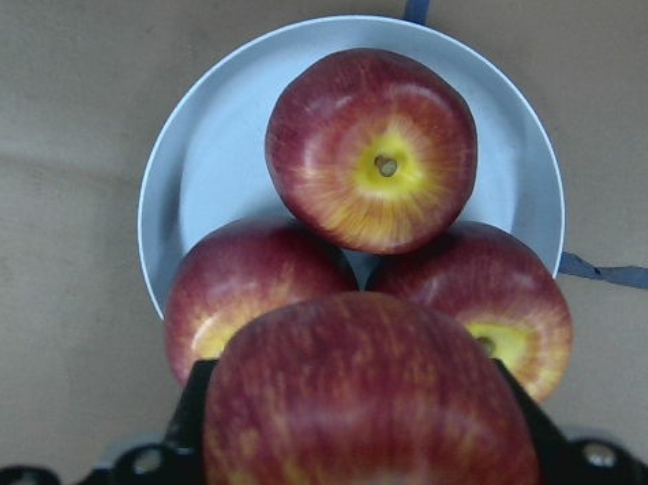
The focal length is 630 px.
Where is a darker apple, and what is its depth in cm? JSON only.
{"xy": [347, 388], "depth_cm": 11.0}
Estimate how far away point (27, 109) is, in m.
0.283
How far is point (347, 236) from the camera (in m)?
0.225
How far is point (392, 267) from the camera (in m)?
0.246
